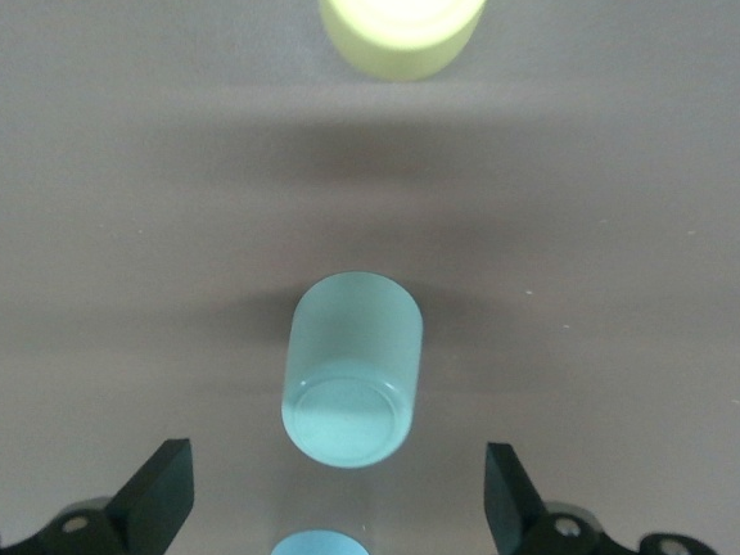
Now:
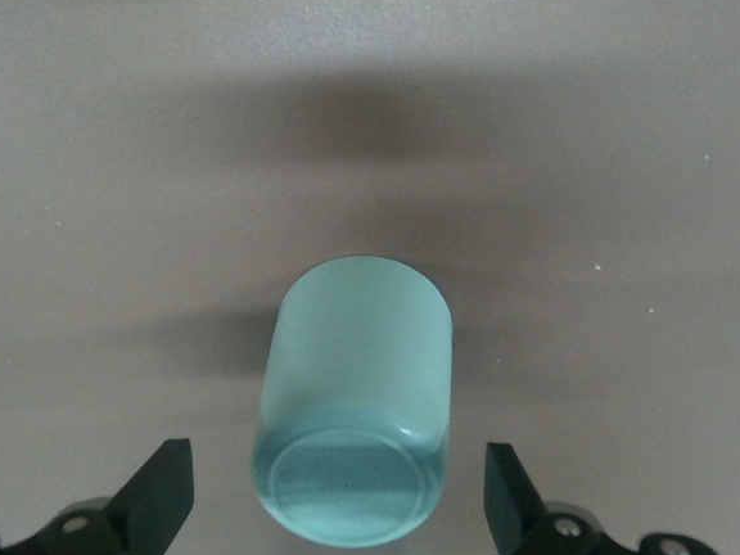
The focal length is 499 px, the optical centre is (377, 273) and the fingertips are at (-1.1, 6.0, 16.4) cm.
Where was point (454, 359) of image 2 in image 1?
[423, 357]
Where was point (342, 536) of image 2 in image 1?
[338, 457]
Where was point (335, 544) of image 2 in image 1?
[334, 462]
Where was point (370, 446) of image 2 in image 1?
[364, 391]
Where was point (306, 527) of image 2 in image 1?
[313, 448]
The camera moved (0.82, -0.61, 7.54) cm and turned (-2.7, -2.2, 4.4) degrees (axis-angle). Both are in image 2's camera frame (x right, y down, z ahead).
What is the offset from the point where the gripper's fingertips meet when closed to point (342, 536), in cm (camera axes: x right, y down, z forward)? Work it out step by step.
Match in image 1: (338, 457)
Lens distortion: small
With the camera's turn undone = (338, 457) rotated by (2.7, 2.2, -4.4) degrees = (371, 432)
Parallax in y = 432 - 536 = -104 px
Pixels from centre = 432 - 273 = 159 px
Depth = (focal length × move down - pixels from centre × move ahead) / parallax = (499 × (-0.61) - 159 × 7.54) / (-104) = (-304.39 - 1198.86) / (-104) = -1503.25 / (-104) = 14.5 cm
Right of the camera = (x - centre x) × depth / focal length = (342 - 377) × 14.5 / 499 = -1.0 cm
Down from the camera = (y - centre y) × depth / focal length = (536 - 273) × 14.5 / 499 = 7.6 cm
From the fingertips = (right, down, depth) - fingertips = (-1.0, 7.6, 14.5) - (-1.1, 6.0, 16.4) = (0.1, 1.6, -1.9) cm
Between the fingers? maybe
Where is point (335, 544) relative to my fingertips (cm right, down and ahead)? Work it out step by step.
Match in image 1: (334, 462)
Lens distortion: small
With the camera's turn undone = (334, 462) rotated by (2.7, 2.2, -4.4) degrees = (367, 437)
Parallax in y = 437 - 544 = -107 px
Pixels from centre = 437 - 273 = 164 px
Depth = (focal length × move down - pixels from centre × move ahead) / parallax = (499 × (-0.61) - 164 × 7.54) / (-107) = (-304.39 - 1236.56) / (-107) = -1540.95 / (-107) = 14.4 cm
Right of the camera = (x - centre x) × depth / focal length = (335 - 377) × 14.4 / 499 = -1.2 cm
Down from the camera = (y - centre y) × depth / focal length = (544 - 273) × 14.4 / 499 = 7.8 cm
From the fingertips = (right, down, depth) - fingertips = (-1.2, 7.8, 14.4) - (-1.1, 6.0, 16.4) = (-0.1, 1.8, -2.0) cm
Between the fingers? maybe
